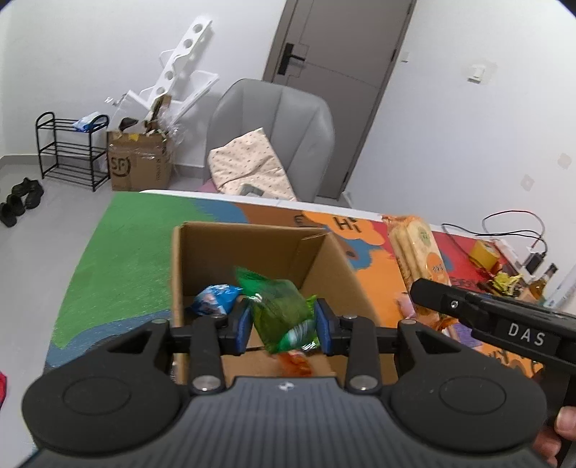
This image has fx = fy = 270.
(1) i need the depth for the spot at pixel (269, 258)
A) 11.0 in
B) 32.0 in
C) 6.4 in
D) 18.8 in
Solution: A
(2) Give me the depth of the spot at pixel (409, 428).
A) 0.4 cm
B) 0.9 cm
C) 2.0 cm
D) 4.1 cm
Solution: D
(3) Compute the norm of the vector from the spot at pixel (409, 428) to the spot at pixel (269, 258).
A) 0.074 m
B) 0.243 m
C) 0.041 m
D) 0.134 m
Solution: B
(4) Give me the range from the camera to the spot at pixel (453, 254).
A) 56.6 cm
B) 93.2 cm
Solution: A
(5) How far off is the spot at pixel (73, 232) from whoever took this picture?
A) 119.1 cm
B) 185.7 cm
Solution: A
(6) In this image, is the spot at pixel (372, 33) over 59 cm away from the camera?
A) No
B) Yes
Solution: B
